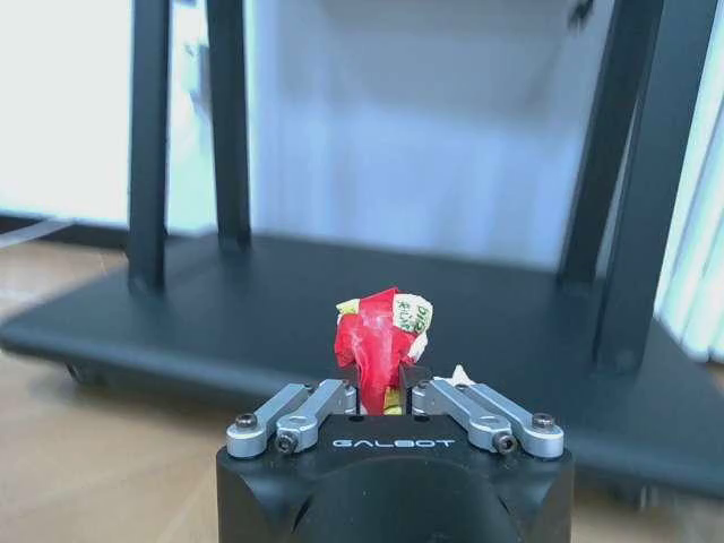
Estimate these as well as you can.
* **the spot at x=364, y=46/the spot at x=167, y=377 closer to camera:** the spot at x=167, y=377
* **the spot at x=143, y=330/the spot at x=89, y=282 closer to camera:** the spot at x=143, y=330
* **the spot at x=132, y=477/the spot at x=34, y=138 closer to camera:** the spot at x=132, y=477
* **viewer distance to the spot at x=550, y=402:** 0.370 m
* **dist the spot at x=132, y=477 to the spot at x=167, y=377:** 0.089 m
* **3D distance between the spot at x=364, y=46 and the spot at x=550, y=402:** 0.592 m
